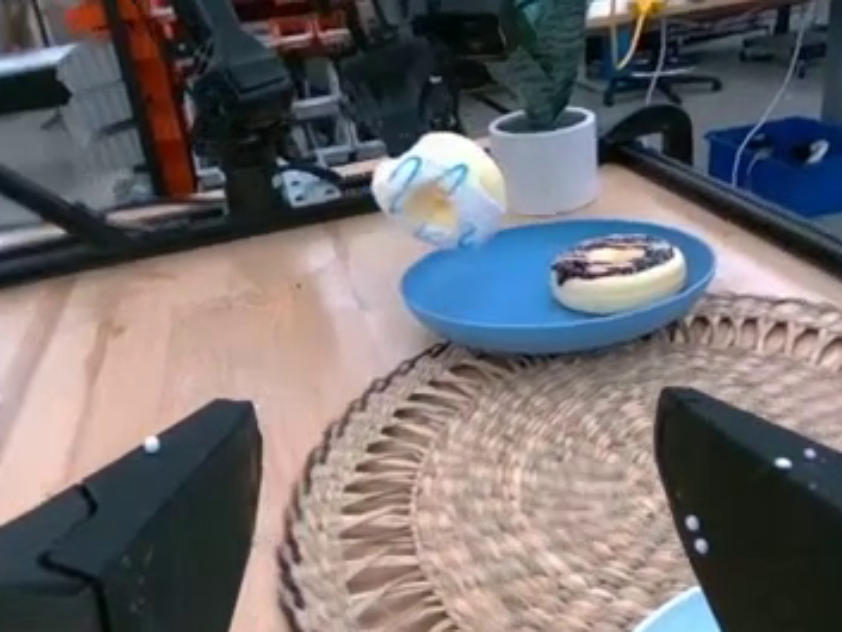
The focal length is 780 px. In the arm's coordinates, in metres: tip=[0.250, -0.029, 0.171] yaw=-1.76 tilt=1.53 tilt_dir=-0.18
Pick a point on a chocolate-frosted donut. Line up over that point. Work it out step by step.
Chocolate-frosted donut: pixel (616, 268)
Where the gripper would land: below the image
Error right in the image ≈ 0.108 m
Error up in the image ≈ 0.341 m
Image right, in the arm's axes = (cos(yaw), sin(yaw)) = (cos(-1.76), sin(-1.76)) = (-0.188, -0.982)
Image up, in the arm's axes = (-sin(yaw), cos(yaw)) = (0.982, -0.188)
Move = error right × image right + error up × image up = 0.108 × (-0.188, -0.982) + 0.341 × (0.982, -0.188) = (0.315, -0.170) m
Target = tip + move = (0.250, -0.029) + (0.315, -0.170) = (0.565, -0.199) m
Length of the move = √(0.315² + (-0.170)²) = 0.358 m
Already lined up (within 0.02 m)? 0.358 ≥ 0.02, so no
